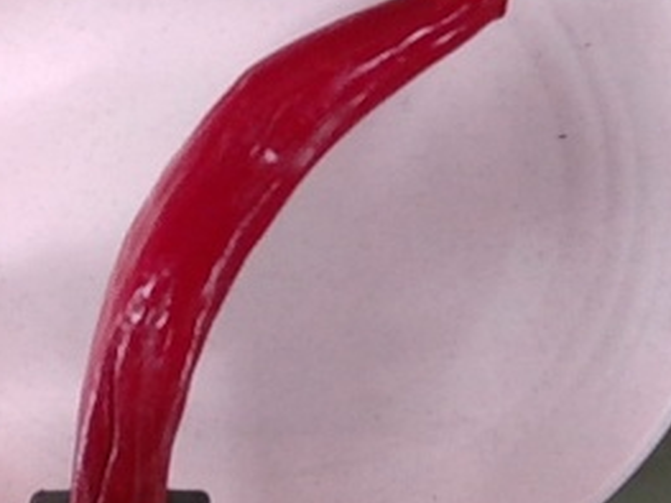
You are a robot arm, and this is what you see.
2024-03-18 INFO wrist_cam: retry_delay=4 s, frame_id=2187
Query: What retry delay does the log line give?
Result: 4 s
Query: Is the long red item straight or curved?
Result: Curved
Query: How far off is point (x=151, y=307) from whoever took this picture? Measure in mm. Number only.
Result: 147
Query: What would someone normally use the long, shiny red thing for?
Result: Cooking and flavouring food
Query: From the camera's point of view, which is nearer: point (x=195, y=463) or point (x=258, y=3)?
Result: point (x=258, y=3)
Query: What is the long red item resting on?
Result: It is resting on a pale, round plate.
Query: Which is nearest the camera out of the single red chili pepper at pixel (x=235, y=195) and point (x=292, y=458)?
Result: single red chili pepper at pixel (x=235, y=195)
